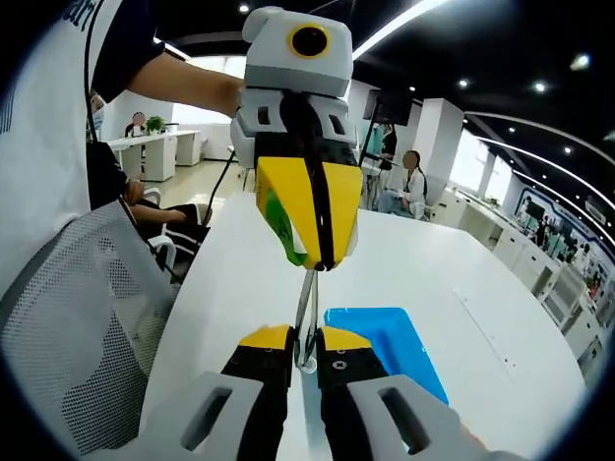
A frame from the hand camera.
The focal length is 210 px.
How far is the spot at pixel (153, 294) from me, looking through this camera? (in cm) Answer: 22.2
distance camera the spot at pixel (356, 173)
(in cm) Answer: 10.7
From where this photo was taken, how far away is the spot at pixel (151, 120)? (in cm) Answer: 231.1
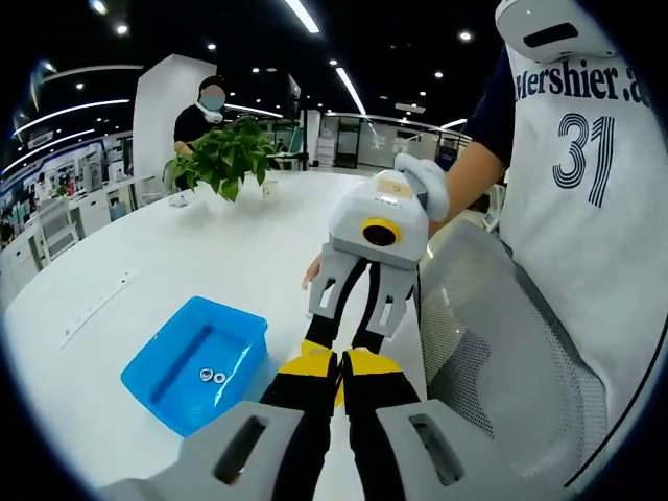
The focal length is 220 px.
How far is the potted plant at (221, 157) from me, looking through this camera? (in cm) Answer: 53.4
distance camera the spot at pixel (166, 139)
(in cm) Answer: 198.6
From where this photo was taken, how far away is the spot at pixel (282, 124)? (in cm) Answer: 506.8
